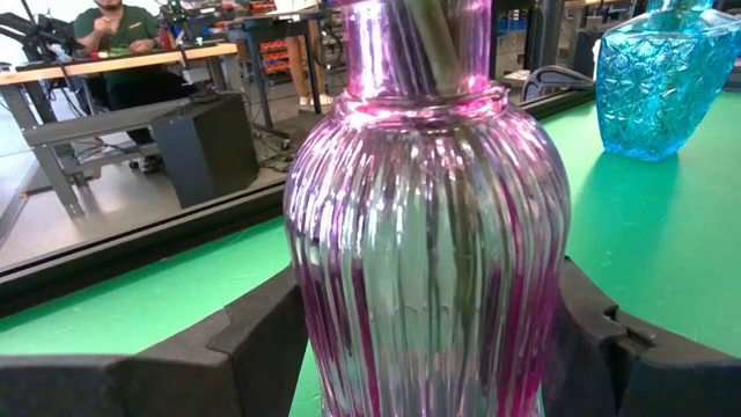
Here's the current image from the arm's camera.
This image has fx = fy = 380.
[request] Going left to right through the image, is the turquoise vase located at (669, 51) the first of the turquoise vase located at (669, 51) and the pink vase located at (425, 207) you would count?
a) yes
b) no
[reply] b) no
[request] Hand placement for shoving the turquoise vase located at (669, 51) toward the gripper: left or right side of it, from the camera's view?
a) right
b) left
[reply] a) right
[request] If depth is the z coordinate along the optical axis, pointing away from the lens, is the depth of the turquoise vase located at (669, 51) lower than that of the pink vase located at (425, 207)?
a) no
b) yes
[reply] a) no
[request] Suppose a depth sensor read the pink vase located at (425, 207) as exactly as far away as the turquoise vase located at (669, 51), and the reading for the turquoise vase located at (669, 51) was accurate. Was the reading for the pink vase located at (425, 207) too high or too low?
a) too high
b) too low
[reply] a) too high
